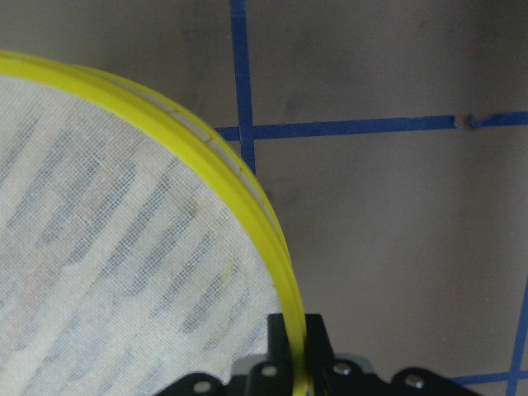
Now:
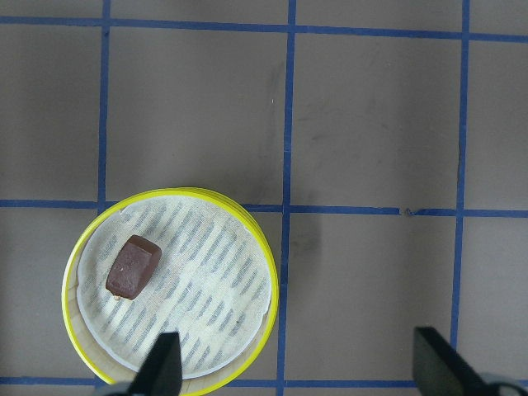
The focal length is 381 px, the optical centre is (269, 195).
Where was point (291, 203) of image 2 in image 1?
[255, 122]
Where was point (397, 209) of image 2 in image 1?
[451, 119]
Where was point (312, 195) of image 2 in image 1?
[293, 105]
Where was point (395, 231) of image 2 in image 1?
[446, 158]
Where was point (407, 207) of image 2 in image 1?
[470, 113]
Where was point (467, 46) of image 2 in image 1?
out of view
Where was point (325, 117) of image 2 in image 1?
out of view
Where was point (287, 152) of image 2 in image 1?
[238, 18]
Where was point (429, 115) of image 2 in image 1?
out of view
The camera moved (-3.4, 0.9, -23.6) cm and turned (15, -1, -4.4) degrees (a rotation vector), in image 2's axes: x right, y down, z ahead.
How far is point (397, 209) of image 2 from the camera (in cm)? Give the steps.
Match in image 1: (451, 119)
Lens distortion: small
Corrected for the turn = (451, 119) rotated by (-15, 1, 4.4) degrees = (458, 234)
Parallax in x = 458 − 397 = 61 px
Pixels from centre = 458 − 269 = 189 px
Depth = (focal length × move right − pixels from centre × move ahead) / parallax = (381 × (-3.4) − 189 × (-23.6)) / 61 = (-1295.4 − (-4460.4)) / 61 = 3165 / 61 = 51.9 cm
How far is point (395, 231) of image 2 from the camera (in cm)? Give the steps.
Match in image 1: (446, 158)
Lens distortion: small
Corrected for the turn = (446, 158) rotated by (-15, 1, 4.4) degrees = (455, 273)
Parallax in x = 455 − 395 = 60 px
Pixels from centre = 455 − 269 = 186 px
Depth = (focal length × move right − pixels from centre × move ahead) / parallax = (381 × (-3.4) − 186 × (-23.6)) / 60 = (-1295.4 − (-4389.6)) / 60 = 3094.2 / 60 = 51.6 cm
